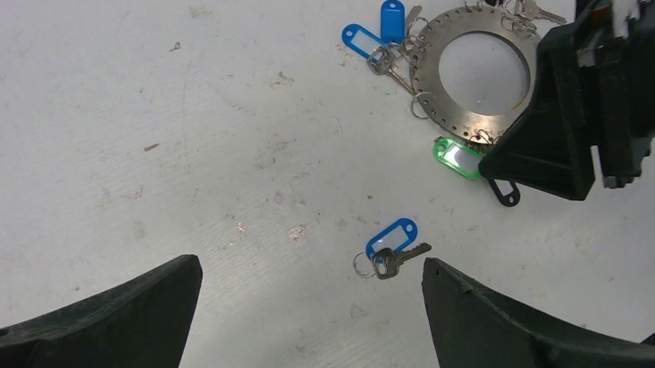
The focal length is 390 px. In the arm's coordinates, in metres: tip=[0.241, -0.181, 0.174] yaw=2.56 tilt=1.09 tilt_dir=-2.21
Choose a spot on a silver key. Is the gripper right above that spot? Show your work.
Silver key: at (388, 259)
Where the gripper would land: (296, 282)
Offset right in the picture ≈ 0.074 m
Offset up in the picture ≈ 0.019 m
Picture right, in the arm's axes = (cos(yaw), sin(yaw)) = (cos(2.56), sin(2.56)) = (-0.836, 0.549)
Picture up, in the arm's axes = (-sin(yaw), cos(yaw)) = (-0.549, -0.836)
Move = offset right × picture right + offset up × picture up = 0.074 × (-0.836, 0.549) + 0.019 × (-0.549, -0.836) = (-0.072, 0.025) m
Target = tip + move = (0.241, -0.181) + (-0.072, 0.025) = (0.169, -0.156) m
Distance to move = √((-0.072)² + 0.025²) = 0.076 m
Lined up (within 0.02 m)? 0.076 ≥ 0.02, so no
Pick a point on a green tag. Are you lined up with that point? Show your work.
Green tag: at (456, 156)
Where the gripper would land: (296, 282)
Offset right in the picture ≈ 0.134 m
Offset up in the picture ≈ 0.109 m
Picture right, in the arm's axes = (cos(yaw), sin(yaw)) = (cos(2.56), sin(2.56)) = (-0.836, 0.549)
Picture up, in the arm's axes = (-sin(yaw), cos(yaw)) = (-0.549, -0.836)
Move = offset right × picture right + offset up × picture up = 0.134 × (-0.836, 0.549) + 0.109 × (-0.549, -0.836) = (-0.172, -0.018) m
Target = tip + move = (0.241, -0.181) + (-0.172, -0.018) = (0.069, -0.199) m
Distance to move = √((-0.172)² + (-0.018)²) = 0.173 m
Lined up (within 0.02 m)? 0.173 ≥ 0.02, so no
